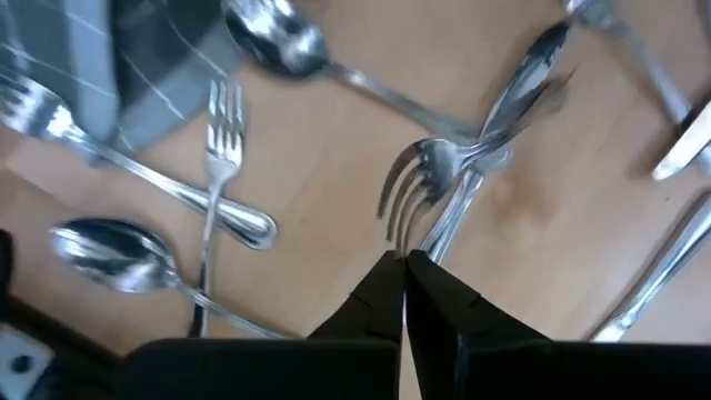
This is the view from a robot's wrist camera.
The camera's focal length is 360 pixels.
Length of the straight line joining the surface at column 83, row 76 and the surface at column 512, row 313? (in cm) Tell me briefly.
My estimate is 28.1 centimeters.
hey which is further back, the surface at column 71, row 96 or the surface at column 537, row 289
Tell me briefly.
Farther: the surface at column 537, row 289
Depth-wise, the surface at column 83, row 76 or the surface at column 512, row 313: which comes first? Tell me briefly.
That would be the surface at column 83, row 76.
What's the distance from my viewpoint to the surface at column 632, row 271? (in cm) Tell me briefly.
The depth is 23.6 centimeters.
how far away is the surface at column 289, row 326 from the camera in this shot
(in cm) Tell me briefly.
Looks like 21.6 centimeters.
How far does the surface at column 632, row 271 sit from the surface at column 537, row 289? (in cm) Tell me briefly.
The distance is about 6.8 centimeters.
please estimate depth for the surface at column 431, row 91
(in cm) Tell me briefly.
21.7 centimeters or so.
